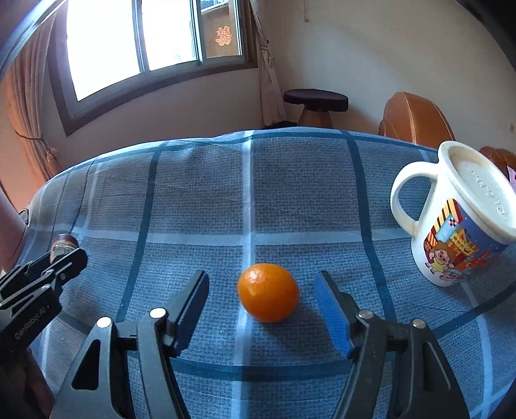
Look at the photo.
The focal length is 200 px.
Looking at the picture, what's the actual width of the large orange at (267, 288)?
About 3.6 cm across.
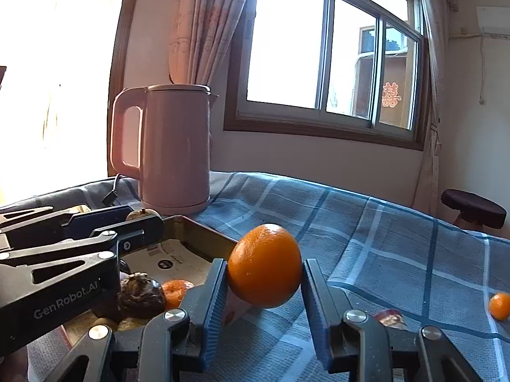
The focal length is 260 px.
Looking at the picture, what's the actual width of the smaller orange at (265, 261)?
About 3.4 cm across.
